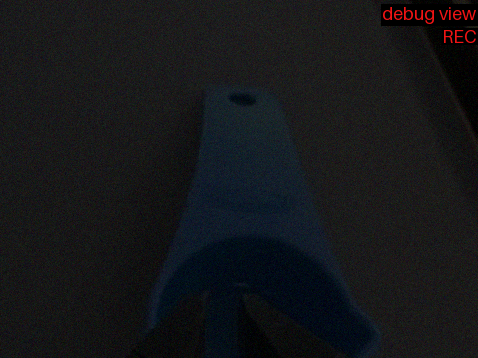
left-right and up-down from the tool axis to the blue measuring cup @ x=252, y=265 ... Right: 7 mm; up: 8 mm
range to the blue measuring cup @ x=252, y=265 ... 123 mm
